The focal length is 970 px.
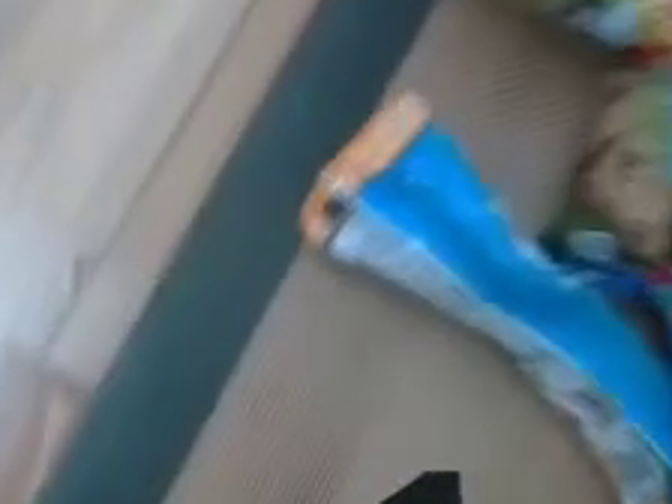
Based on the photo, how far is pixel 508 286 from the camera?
229 mm

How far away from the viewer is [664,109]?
0.769 ft

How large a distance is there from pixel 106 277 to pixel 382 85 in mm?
84

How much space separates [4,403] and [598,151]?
0.504 ft

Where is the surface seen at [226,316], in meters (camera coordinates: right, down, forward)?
(-0.025, 0.016, 0.247)

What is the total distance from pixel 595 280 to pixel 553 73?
0.209 feet

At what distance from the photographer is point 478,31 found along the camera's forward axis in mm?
266

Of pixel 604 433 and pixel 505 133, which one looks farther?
pixel 505 133

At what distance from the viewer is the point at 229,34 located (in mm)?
260

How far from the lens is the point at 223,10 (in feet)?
0.856

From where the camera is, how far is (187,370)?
9.62 inches

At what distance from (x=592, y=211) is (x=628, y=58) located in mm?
41

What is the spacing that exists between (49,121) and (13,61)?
0.016 meters

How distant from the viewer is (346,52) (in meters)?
0.262

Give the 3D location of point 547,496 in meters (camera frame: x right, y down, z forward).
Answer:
(0.055, 0.064, 0.246)

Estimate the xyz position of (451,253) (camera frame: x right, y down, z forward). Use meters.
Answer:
(0.027, 0.000, 0.227)

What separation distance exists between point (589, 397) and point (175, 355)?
0.101m

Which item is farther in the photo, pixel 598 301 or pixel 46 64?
pixel 46 64

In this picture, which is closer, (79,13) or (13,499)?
(13,499)

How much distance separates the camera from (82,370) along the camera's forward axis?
0.242 m

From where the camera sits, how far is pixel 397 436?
246 mm
